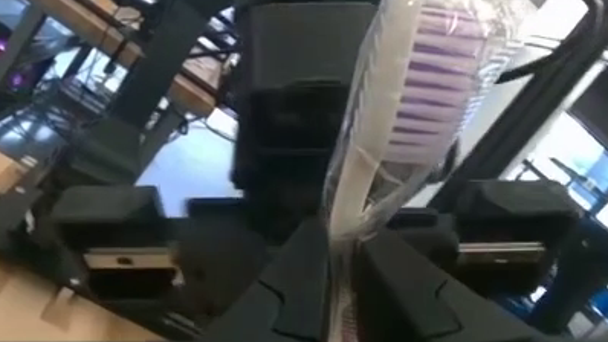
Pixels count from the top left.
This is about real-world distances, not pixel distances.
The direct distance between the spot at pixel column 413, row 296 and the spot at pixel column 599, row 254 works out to 70.3cm.
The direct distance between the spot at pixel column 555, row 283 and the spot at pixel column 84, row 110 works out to 253.2cm.
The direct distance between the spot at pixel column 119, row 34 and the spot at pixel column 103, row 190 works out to 164.8cm.
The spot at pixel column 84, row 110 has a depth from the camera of 264.2cm.
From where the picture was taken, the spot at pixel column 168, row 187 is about 293.5cm away.
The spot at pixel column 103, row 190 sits 17.6cm from the camera.
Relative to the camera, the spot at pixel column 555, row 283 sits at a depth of 68.5cm.
